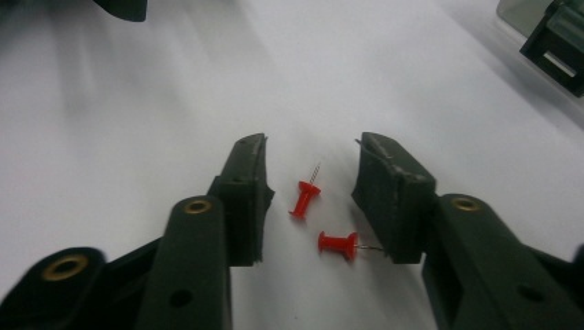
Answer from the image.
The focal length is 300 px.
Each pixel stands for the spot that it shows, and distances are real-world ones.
How far off is the spot at 395,213 from the spot at 120,62? About 6.8 inches
Of the two, the spot at 395,213 and the spot at 383,297, which is closest to the camera? The spot at 395,213
What's the distance to the spot at 65,184 from the camera position? About 5.7 inches
The spot at 347,106 — depth? About 5.1 inches
Distance of the spot at 120,62 from the lens? About 6.8 inches
